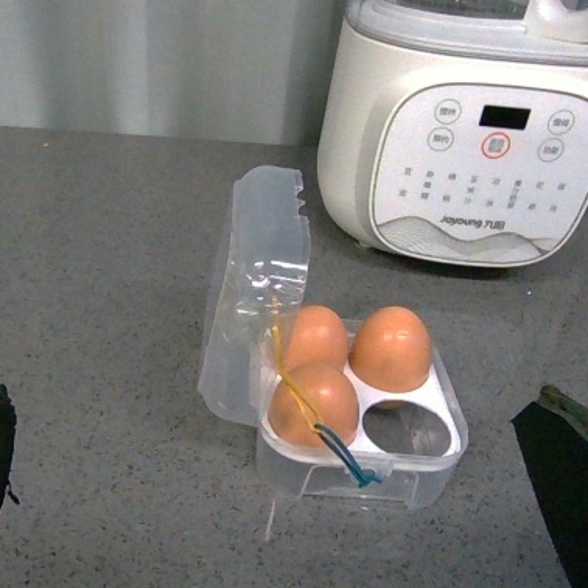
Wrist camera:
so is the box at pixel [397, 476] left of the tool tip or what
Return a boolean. false
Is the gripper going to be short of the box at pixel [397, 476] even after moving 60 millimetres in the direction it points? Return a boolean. true
